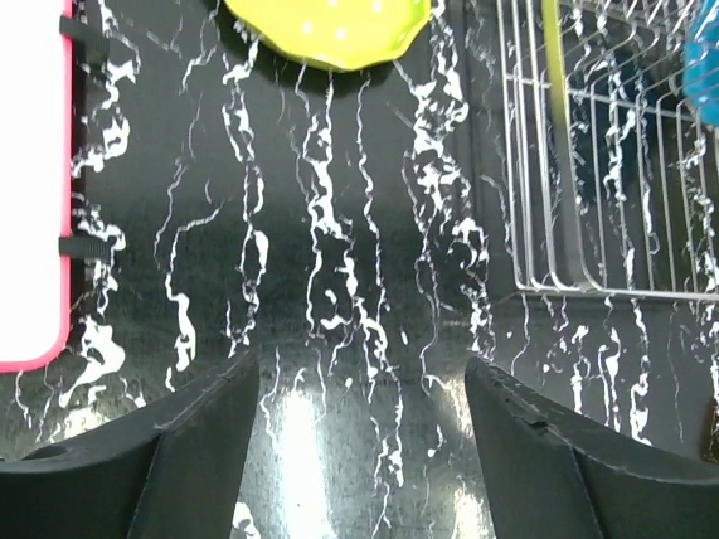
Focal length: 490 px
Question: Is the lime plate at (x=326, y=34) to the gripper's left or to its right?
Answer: Left.

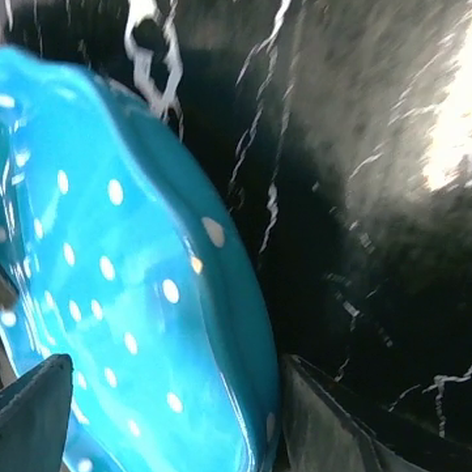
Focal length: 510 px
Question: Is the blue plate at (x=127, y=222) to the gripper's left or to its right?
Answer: Left.

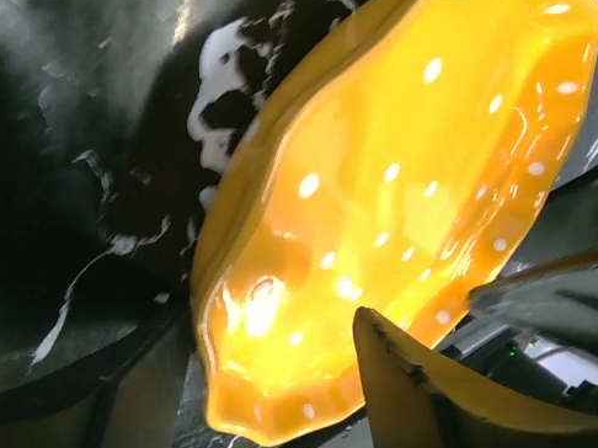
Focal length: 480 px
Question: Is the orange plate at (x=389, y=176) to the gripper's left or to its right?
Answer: Right.

